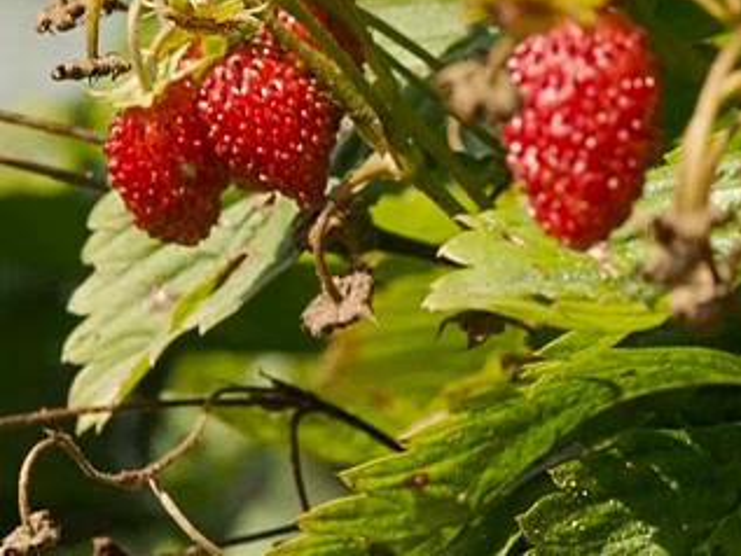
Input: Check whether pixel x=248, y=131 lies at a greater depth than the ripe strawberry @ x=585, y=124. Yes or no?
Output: Yes
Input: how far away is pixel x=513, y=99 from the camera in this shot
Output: 26.7 centimeters
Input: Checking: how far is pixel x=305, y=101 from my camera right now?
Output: 37.6 centimeters
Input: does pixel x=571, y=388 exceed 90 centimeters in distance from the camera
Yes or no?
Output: No
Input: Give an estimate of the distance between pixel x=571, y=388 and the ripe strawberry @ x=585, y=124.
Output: 9.5 centimeters
